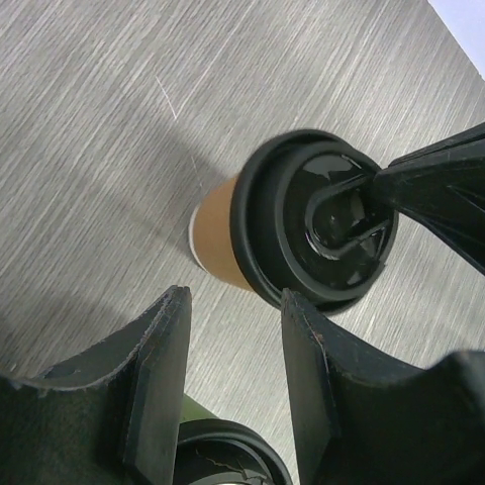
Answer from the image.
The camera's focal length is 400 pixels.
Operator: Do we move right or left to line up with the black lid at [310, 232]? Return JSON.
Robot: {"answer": "right"}
